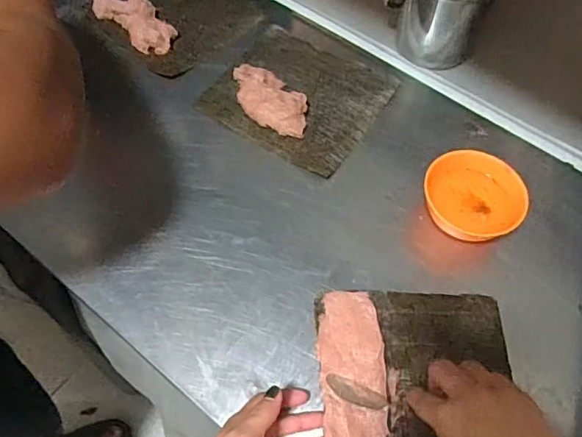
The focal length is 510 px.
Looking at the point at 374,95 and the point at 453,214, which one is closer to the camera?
the point at 453,214

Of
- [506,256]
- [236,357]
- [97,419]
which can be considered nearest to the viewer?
[236,357]

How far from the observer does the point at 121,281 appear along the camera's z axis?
516mm

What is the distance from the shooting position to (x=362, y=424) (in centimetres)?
44.5

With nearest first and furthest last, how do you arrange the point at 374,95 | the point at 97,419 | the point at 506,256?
the point at 506,256
the point at 374,95
the point at 97,419

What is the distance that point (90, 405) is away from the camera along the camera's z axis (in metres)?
1.20

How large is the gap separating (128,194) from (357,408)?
1.165ft

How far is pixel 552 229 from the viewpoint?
1.875 feet

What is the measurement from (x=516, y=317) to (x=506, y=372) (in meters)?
0.06

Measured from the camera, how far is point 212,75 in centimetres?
66.2

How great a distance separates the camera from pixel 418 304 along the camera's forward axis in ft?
1.70

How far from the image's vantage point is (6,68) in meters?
0.31

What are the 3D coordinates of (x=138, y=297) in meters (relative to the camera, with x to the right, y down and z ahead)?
(-0.152, 0.079, 0.508)

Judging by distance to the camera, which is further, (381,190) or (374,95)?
(374,95)

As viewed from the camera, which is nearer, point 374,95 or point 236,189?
point 236,189

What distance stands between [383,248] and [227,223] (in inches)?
6.76

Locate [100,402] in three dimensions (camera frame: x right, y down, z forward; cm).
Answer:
(-45.3, 43.5, 121.2)

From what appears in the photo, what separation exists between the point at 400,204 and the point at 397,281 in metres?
0.09

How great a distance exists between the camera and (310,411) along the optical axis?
45.8 centimetres

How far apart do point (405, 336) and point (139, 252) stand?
28.5cm

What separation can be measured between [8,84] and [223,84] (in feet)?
1.20

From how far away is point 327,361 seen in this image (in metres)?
0.47

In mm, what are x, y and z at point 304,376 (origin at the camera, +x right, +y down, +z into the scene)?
(13, 147, 476)
